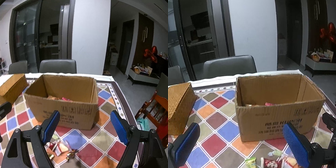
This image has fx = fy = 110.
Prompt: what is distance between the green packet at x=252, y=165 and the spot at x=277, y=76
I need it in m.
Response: 0.281

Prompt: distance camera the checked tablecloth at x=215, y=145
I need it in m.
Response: 0.280

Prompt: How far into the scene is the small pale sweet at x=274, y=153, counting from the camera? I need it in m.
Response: 0.248

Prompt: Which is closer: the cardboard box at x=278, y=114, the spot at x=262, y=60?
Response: cardboard box at x=278, y=114

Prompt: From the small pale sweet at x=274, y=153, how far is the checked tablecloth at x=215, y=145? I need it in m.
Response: 0.187

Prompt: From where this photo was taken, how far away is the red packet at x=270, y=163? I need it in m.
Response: 0.212

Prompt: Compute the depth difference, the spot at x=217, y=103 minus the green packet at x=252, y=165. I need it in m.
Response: 0.243

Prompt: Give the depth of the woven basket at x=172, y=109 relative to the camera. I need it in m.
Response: 0.294

